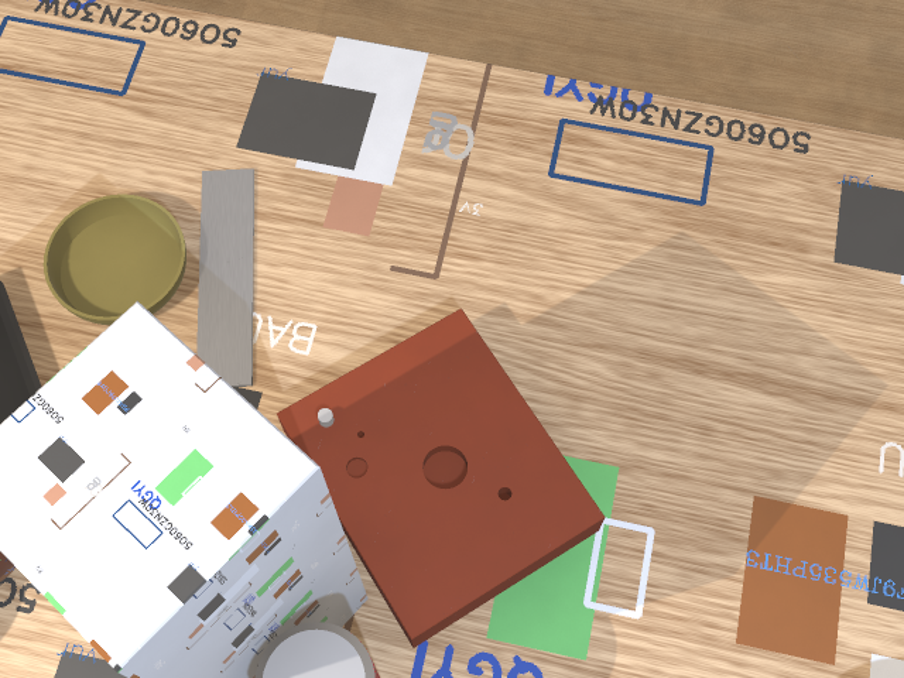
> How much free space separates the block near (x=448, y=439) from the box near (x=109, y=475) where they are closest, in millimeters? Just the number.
7
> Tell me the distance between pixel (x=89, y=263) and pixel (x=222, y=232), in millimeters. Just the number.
85
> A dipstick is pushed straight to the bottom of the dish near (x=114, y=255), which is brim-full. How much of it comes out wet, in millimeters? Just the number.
16
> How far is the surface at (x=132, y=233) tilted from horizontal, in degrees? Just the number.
0
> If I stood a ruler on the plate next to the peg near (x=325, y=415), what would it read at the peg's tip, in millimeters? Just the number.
8
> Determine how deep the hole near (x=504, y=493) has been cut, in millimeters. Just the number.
12
